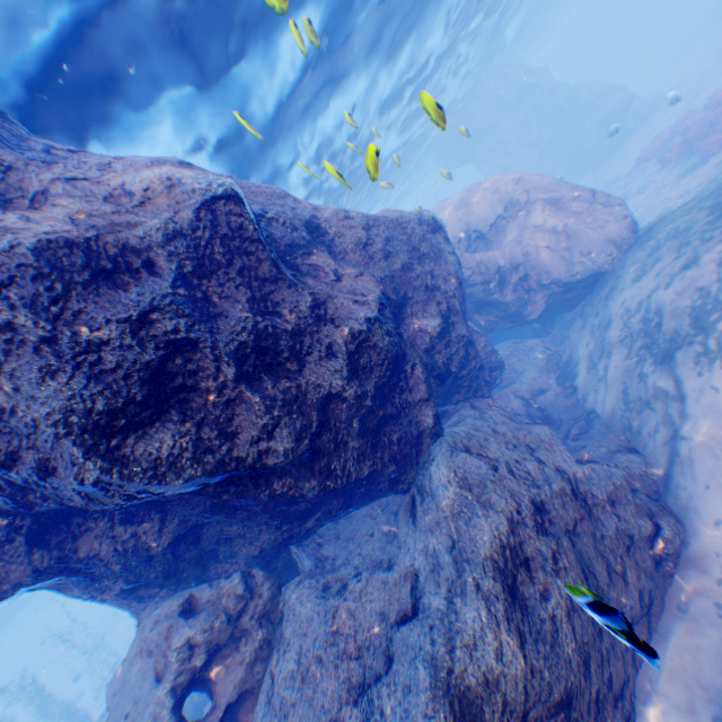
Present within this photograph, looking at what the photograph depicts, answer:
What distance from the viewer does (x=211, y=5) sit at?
755 centimetres

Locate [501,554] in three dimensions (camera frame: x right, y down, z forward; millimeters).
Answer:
(1713, 2359, 4402)

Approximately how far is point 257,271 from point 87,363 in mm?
2240

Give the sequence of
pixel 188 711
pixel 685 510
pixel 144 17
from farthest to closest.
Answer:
pixel 188 711, pixel 144 17, pixel 685 510

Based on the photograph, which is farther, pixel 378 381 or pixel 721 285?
pixel 721 285

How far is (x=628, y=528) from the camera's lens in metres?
5.31

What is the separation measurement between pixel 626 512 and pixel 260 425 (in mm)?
5575

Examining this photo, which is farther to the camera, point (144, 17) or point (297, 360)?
point (144, 17)

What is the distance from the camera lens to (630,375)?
7.76 m

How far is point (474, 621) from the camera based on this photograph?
3.93 metres

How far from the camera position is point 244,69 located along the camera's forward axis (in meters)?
9.52

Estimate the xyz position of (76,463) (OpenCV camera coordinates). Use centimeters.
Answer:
(-251, 90, 318)

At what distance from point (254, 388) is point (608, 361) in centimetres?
855

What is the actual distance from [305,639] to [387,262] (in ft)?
21.2

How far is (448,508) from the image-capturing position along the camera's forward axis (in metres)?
4.91

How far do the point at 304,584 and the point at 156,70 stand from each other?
10.3m

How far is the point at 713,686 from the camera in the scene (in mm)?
4352

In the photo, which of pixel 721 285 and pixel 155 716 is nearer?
pixel 155 716

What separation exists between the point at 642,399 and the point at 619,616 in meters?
6.41

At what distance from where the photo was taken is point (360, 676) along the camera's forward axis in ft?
13.5

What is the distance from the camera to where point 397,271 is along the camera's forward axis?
748cm

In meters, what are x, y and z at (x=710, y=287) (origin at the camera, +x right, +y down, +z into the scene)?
(6.15, -1.30, 6.36)

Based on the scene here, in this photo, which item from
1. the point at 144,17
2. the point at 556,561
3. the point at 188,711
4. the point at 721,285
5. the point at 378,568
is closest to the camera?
the point at 556,561
